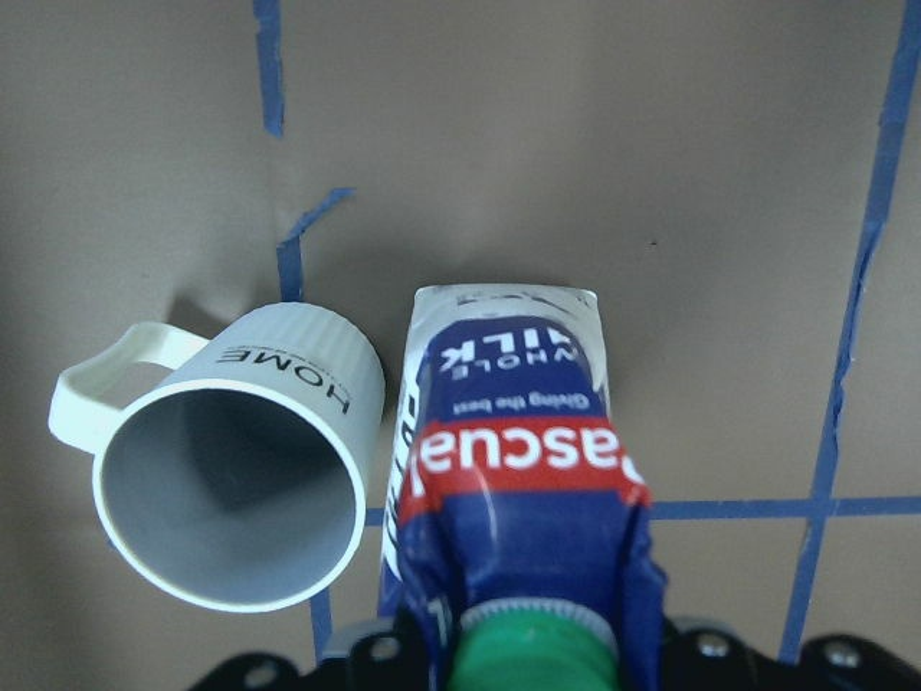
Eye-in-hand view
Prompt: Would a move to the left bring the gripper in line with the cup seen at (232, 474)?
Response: Yes

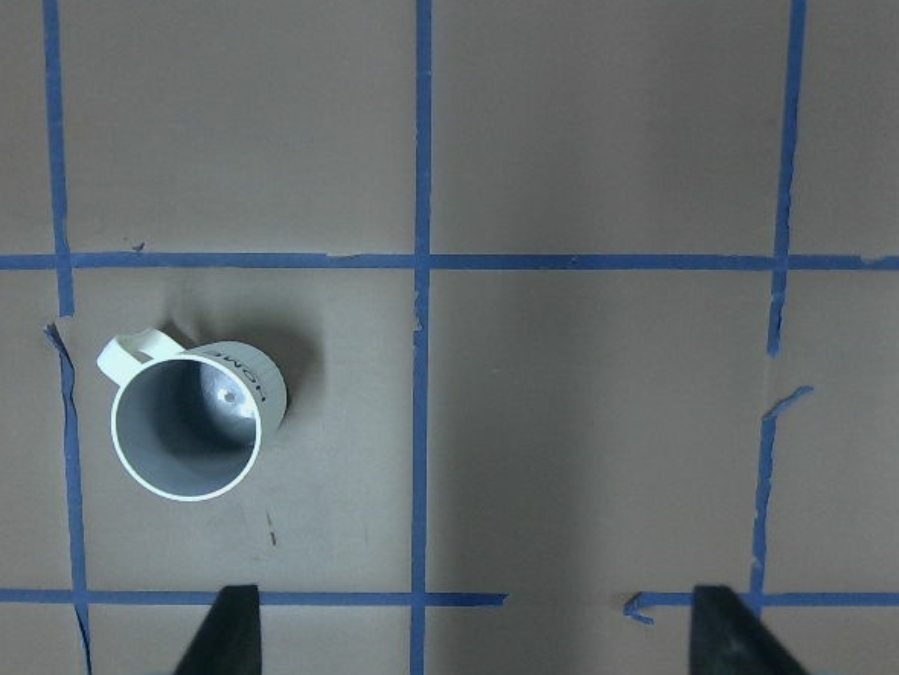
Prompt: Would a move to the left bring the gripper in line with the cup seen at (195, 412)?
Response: Yes

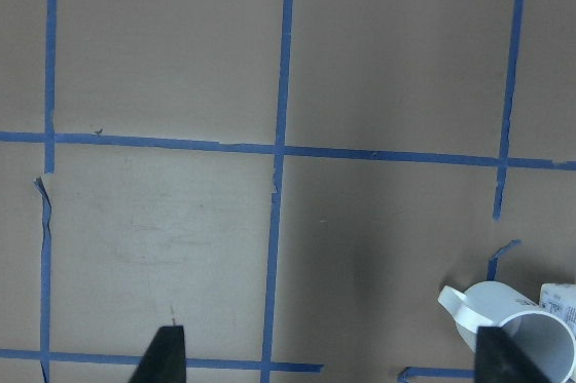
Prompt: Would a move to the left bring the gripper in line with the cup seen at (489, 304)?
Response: No

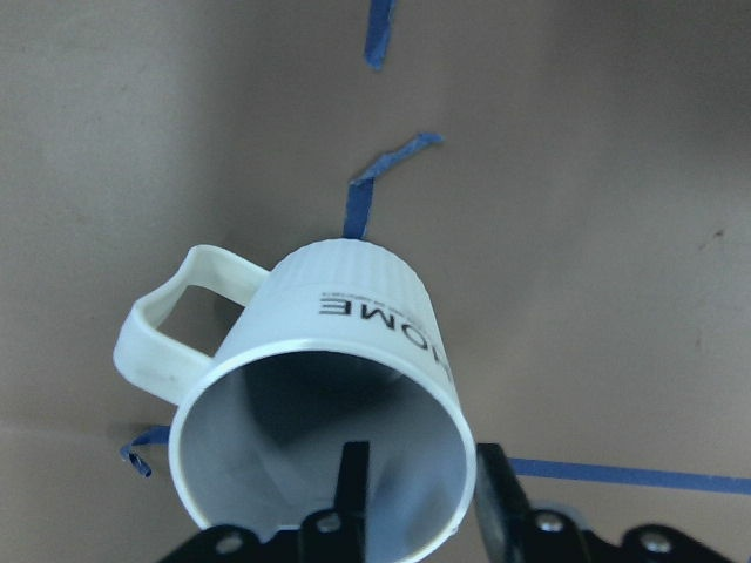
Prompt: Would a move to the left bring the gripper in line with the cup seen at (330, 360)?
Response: Yes

